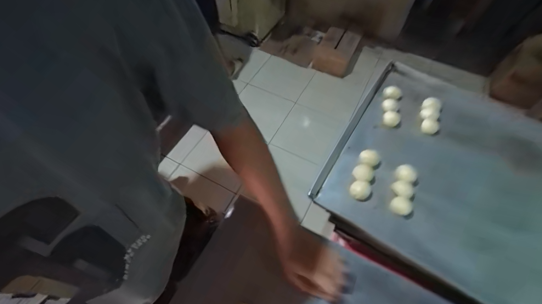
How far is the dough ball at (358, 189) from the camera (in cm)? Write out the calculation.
Opposite edges: (349, 190), (371, 190)
Actual span ~ 4.5 cm
Span in the image = 371 - 349 = 22 px
Focal length ~ 250 px
Depth = focal length * actual span / span in the image = 250 * 4.5 / 22 = 51.1 cm
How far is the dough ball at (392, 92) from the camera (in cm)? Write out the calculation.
Opposite edges: (382, 93), (402, 93)
Actual span ~ 5.0 cm
Span in the image = 402 - 382 = 20 px
Depth = focal length * actual span / span in the image = 250 * 5.0 / 20 = 62.5 cm
